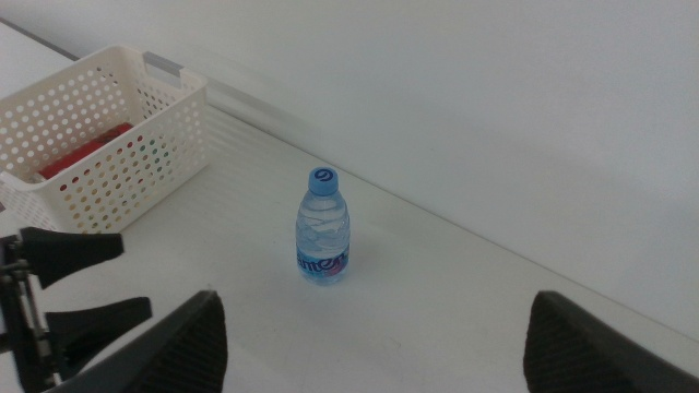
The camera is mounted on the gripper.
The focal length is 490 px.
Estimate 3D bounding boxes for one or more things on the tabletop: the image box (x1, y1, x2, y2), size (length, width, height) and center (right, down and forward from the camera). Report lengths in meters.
1. clear plastic water bottle: [296, 167, 351, 285], [0.062, 0.037, 0.169], [-0.031, 0.048, 0.568] m

